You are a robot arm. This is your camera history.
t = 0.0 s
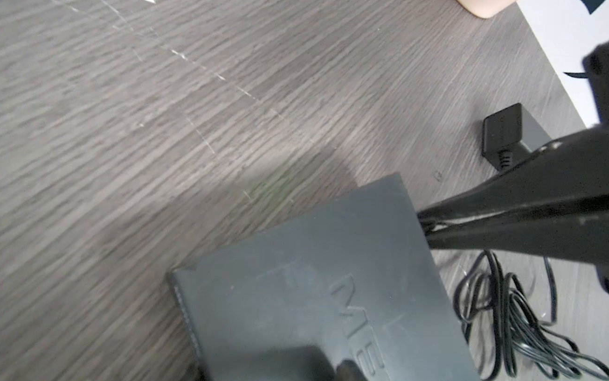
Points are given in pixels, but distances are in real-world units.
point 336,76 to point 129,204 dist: 12.3 cm
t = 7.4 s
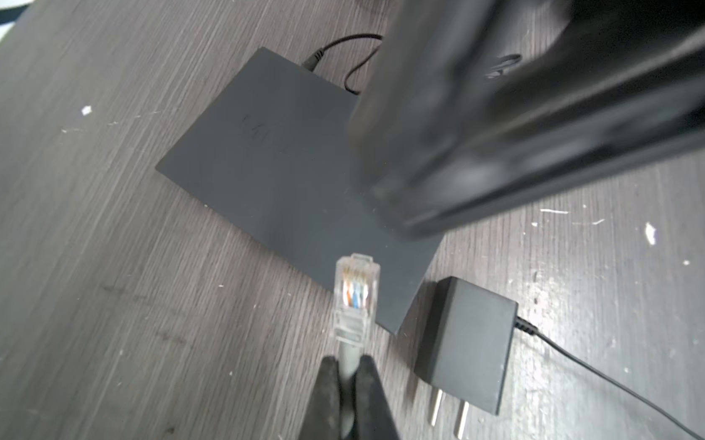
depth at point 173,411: 14.7 cm
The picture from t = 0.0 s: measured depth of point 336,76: 17.4 cm
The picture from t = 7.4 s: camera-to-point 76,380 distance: 15.0 cm
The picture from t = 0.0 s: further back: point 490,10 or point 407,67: point 490,10
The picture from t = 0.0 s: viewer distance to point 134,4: 11.6 cm
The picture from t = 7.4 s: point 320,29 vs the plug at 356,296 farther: point 320,29
